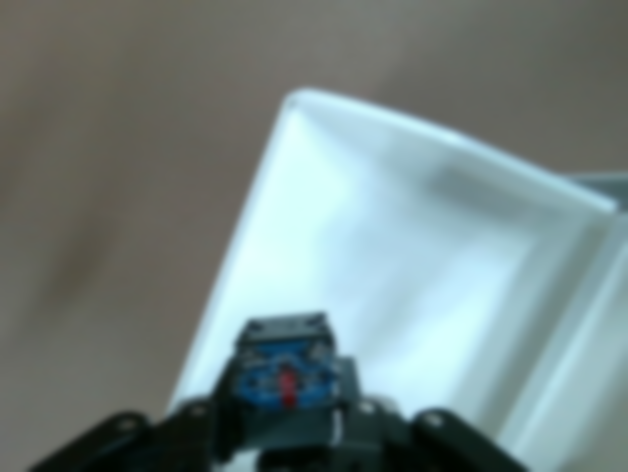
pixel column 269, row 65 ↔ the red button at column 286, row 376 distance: 30.5 cm.
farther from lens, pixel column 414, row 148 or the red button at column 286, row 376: Pixel column 414, row 148.
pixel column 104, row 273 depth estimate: 38.6 cm.
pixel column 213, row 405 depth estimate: 11.9 cm.
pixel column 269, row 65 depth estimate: 34.8 cm.
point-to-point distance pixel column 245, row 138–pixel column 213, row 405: 28.4 cm.
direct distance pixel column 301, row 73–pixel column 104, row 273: 27.9 cm.
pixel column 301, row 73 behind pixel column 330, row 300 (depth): 10.8 cm.
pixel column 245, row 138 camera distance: 36.0 cm.
